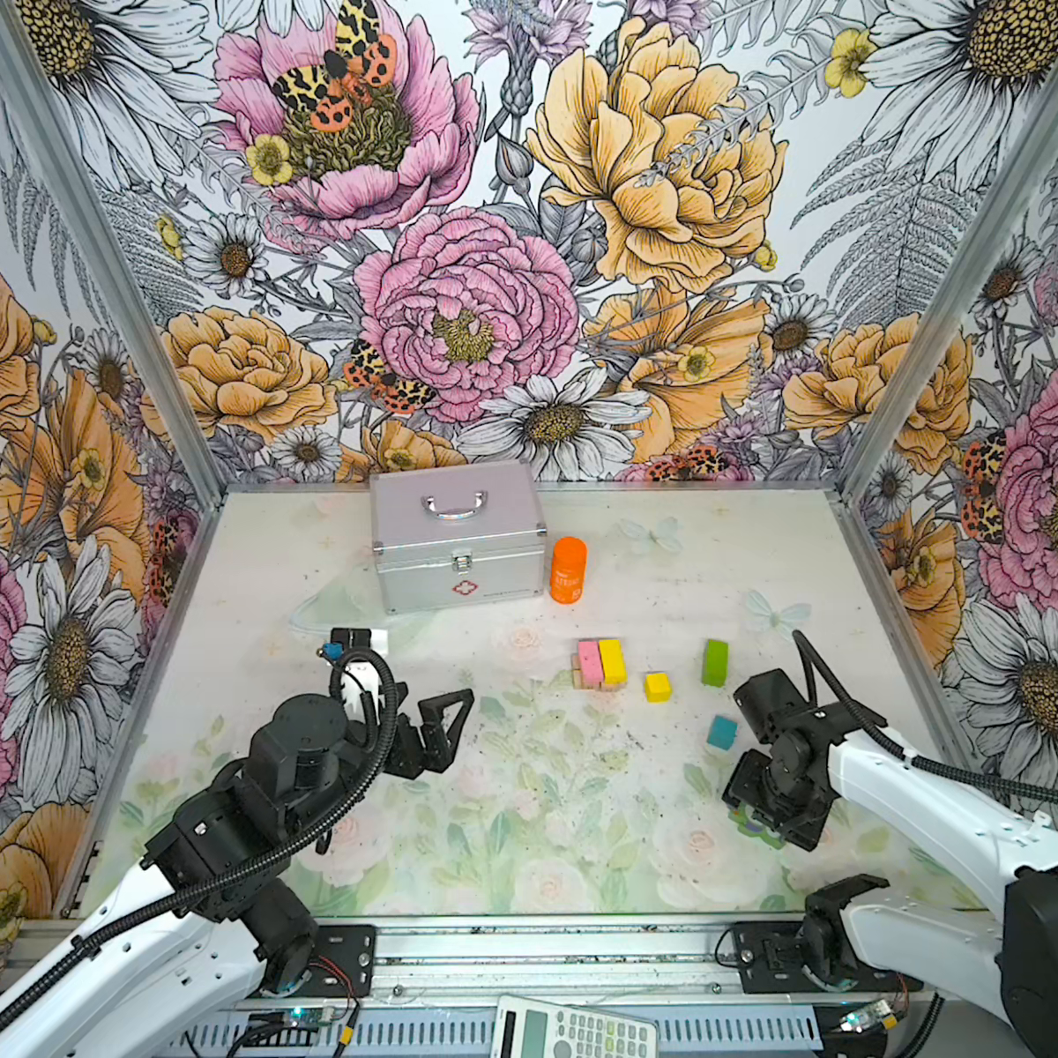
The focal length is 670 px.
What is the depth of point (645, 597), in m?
1.090
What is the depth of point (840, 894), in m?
0.677
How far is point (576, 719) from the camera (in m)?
0.947
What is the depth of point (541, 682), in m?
0.984
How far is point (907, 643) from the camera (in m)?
1.087
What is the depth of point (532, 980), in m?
0.747
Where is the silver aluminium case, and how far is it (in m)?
(454, 536), 0.980 m
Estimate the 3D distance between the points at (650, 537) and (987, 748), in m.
0.570
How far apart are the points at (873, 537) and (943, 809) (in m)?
0.827
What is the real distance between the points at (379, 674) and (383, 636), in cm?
10.2
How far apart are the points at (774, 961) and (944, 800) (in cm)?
36.3
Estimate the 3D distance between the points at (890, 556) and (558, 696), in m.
0.660
